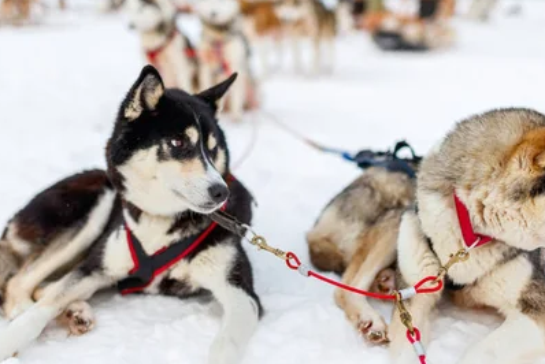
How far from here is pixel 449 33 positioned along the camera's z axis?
12.6 metres

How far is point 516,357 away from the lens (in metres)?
1.88

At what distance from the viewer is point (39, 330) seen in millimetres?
2189

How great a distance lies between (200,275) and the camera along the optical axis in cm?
238

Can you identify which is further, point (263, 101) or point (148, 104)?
point (263, 101)

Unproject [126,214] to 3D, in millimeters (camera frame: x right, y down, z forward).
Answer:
(-571, 129, 2438)

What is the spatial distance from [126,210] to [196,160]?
1.37 feet

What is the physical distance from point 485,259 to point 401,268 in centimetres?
34

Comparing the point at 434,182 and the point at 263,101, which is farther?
the point at 263,101

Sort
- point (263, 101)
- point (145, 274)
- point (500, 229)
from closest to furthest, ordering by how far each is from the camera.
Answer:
point (500, 229) < point (145, 274) < point (263, 101)

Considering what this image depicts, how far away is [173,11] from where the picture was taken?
246 inches

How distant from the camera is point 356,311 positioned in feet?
7.52

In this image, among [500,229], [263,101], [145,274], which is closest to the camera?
[500,229]

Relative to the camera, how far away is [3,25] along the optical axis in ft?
57.6

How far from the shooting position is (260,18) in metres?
10.3

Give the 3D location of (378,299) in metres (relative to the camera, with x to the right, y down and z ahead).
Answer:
(0.45, 0.50, 2.52)

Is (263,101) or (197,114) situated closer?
(197,114)

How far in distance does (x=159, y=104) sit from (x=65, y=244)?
81 cm

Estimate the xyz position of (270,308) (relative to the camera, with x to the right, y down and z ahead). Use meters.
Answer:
(-0.01, 0.53, 2.50)

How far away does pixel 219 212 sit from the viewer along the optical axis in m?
2.41

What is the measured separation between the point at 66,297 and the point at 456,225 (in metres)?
1.48

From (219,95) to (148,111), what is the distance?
41cm

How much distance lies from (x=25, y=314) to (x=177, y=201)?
67cm
